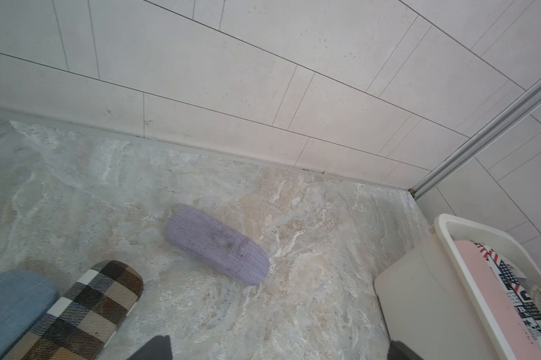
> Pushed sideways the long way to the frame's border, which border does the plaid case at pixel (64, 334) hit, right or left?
Right
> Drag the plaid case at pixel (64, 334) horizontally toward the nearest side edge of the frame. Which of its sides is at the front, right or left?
Left
